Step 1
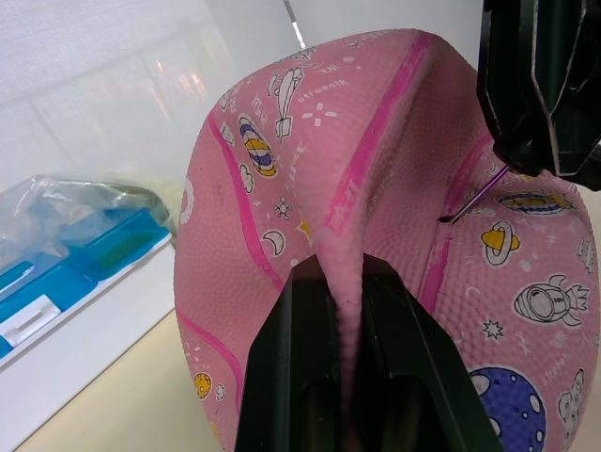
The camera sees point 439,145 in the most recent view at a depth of 13 cm.
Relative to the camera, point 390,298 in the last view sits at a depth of 7 cm.
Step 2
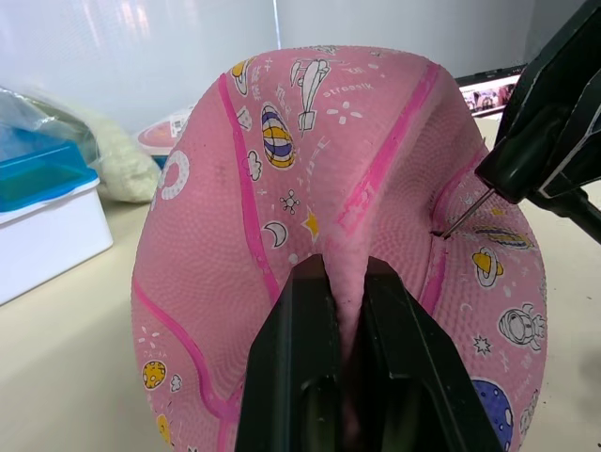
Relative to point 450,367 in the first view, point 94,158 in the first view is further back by 53 cm.
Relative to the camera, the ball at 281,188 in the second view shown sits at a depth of 11 cm.
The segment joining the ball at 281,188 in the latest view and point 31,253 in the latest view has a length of 27 cm.
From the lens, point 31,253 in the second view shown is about 29 cm away.
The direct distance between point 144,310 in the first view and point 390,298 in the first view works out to 33 cm.
